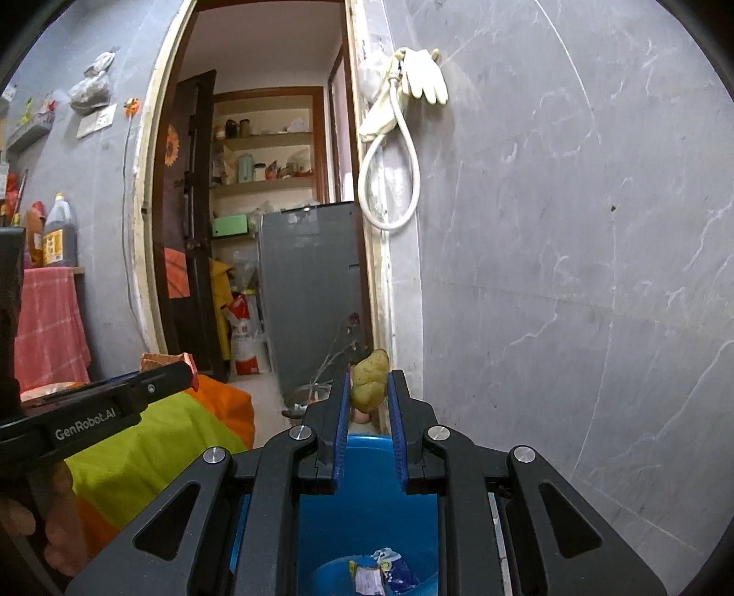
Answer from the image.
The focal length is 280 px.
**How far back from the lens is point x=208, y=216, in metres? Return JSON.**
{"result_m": 1.441}

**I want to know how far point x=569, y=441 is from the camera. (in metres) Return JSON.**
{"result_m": 0.351}

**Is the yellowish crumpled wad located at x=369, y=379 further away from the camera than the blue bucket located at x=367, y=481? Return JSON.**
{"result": false}

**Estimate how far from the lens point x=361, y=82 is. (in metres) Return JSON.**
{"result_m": 0.669}

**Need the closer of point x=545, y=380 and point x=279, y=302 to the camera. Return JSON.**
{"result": "point x=545, y=380"}

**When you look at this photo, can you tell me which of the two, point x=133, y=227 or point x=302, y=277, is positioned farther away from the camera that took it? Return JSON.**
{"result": "point x=302, y=277"}

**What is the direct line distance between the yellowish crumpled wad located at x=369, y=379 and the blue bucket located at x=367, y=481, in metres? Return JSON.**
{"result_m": 0.314}

